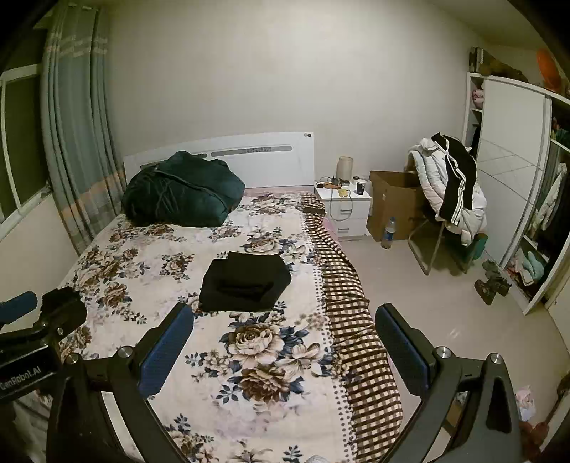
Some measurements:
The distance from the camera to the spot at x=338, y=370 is 0.625m.
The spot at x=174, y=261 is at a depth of 1.102m.
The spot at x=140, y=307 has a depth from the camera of 0.849m.
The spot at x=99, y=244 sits 1.258m from the camera.
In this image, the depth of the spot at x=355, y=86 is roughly 1.417m.
